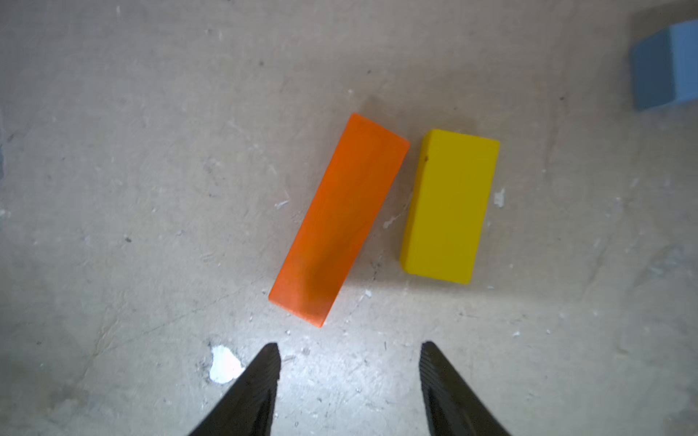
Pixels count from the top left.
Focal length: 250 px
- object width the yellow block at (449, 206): 32 mm
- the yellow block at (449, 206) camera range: 107 mm
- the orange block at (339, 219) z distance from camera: 111 mm
